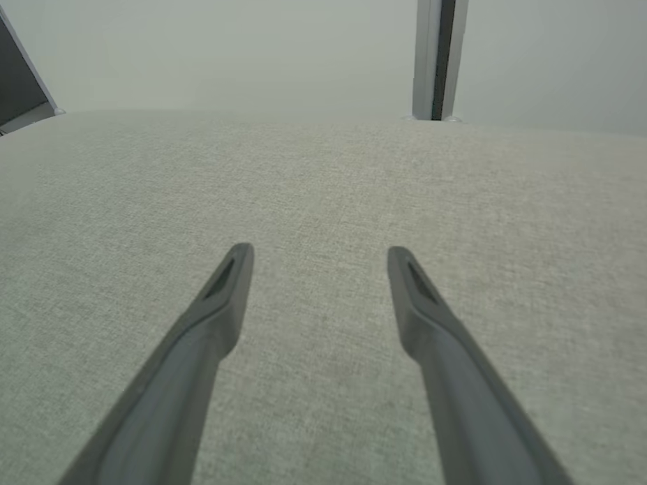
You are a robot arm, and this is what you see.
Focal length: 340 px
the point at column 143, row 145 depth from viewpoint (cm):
34.8
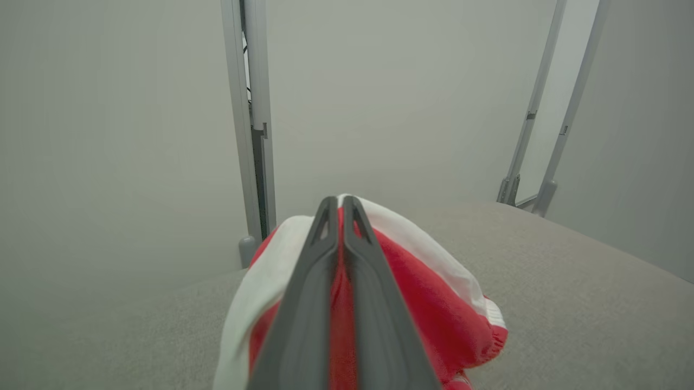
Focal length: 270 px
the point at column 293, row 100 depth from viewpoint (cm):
55.9
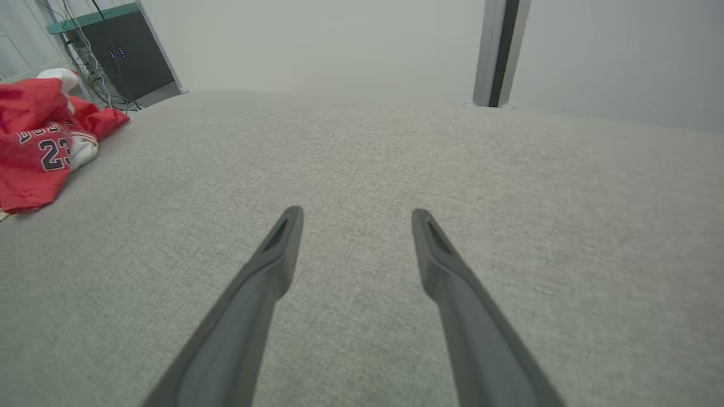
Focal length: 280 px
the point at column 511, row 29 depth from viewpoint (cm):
49.4
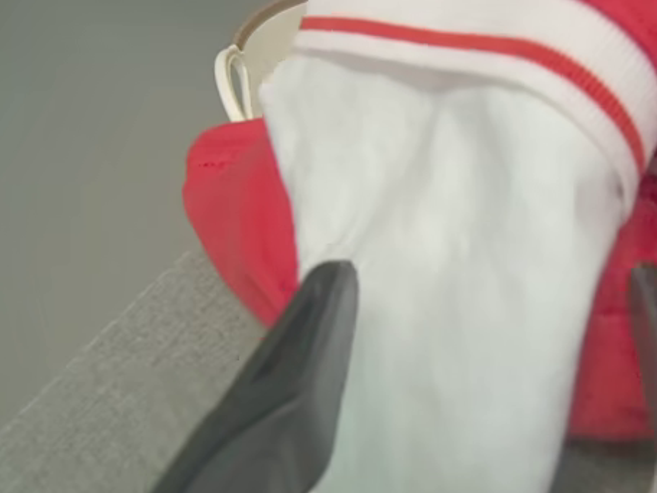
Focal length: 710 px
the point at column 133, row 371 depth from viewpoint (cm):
19.0
